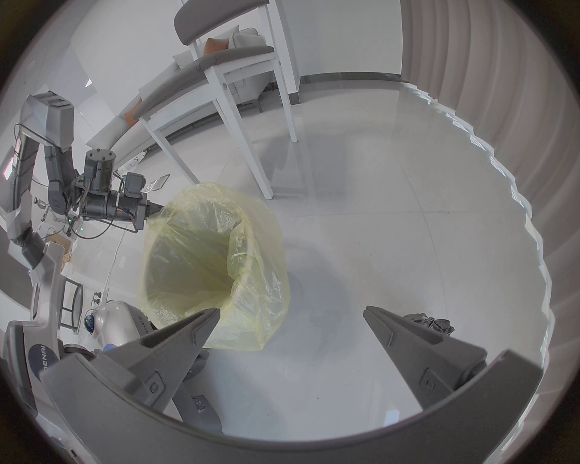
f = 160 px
Pixel (350, 188) or pixel (329, 362): which one is nearer the camera?
pixel (329, 362)

How much further away from here is pixel (229, 159) than pixel (337, 175)?
23.3cm

Do you think pixel (349, 101) or pixel (317, 276) is closer to the camera?
pixel (317, 276)

Depth of pixel (206, 114) from the viewer?
102.5cm

If I drew a straight line from pixel (329, 362) to pixel (337, 175), how long would it be?
56.8cm

Estimate the real-world distance between pixel (206, 114) and pixel (229, 159).
74.2cm

